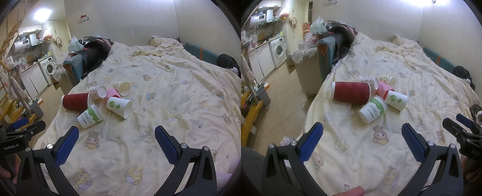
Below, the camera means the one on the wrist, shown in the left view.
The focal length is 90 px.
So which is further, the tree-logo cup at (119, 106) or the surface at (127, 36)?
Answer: The surface at (127, 36).
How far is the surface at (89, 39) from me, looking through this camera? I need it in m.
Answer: 1.122 m.
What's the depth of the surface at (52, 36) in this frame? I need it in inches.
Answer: 74.5 in.
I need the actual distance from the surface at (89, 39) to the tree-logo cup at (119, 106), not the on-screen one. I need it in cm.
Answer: 129.2 cm.
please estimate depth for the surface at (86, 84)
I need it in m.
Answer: 0.532 m.
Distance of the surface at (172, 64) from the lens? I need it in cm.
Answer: 68.4 cm.
